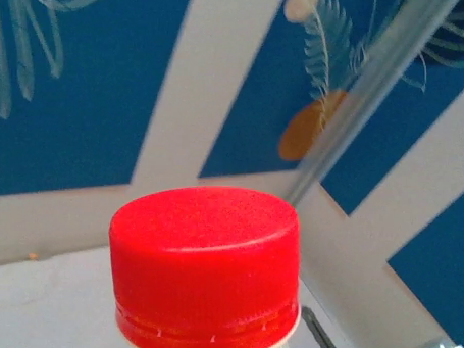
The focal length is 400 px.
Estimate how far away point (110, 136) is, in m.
0.535
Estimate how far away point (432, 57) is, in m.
0.635
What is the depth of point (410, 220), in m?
0.703
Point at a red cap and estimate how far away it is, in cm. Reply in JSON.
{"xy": [204, 256], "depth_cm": 5.6}
